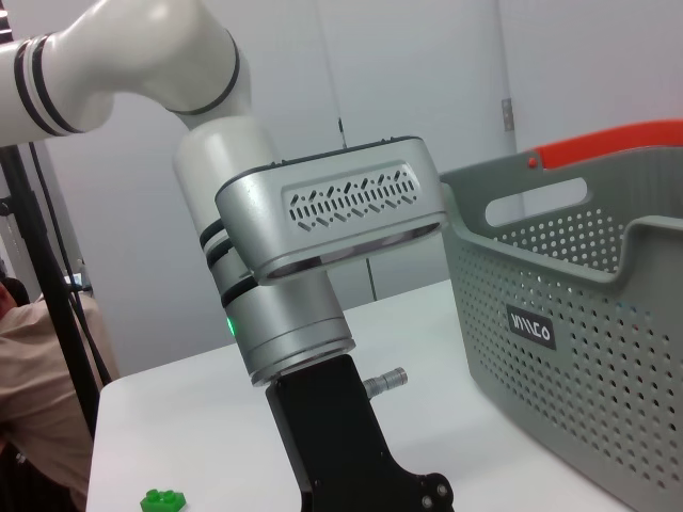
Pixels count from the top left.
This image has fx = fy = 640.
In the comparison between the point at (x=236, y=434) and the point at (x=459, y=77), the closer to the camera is the point at (x=236, y=434).
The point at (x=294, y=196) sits 30.9 centimeters from the camera.
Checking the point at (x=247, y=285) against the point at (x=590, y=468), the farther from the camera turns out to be the point at (x=590, y=468).
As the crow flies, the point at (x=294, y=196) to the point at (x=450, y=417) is 32.4 centimeters.
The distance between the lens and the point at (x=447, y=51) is 92.8 centimeters.
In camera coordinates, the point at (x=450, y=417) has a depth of 56.2 centimeters.
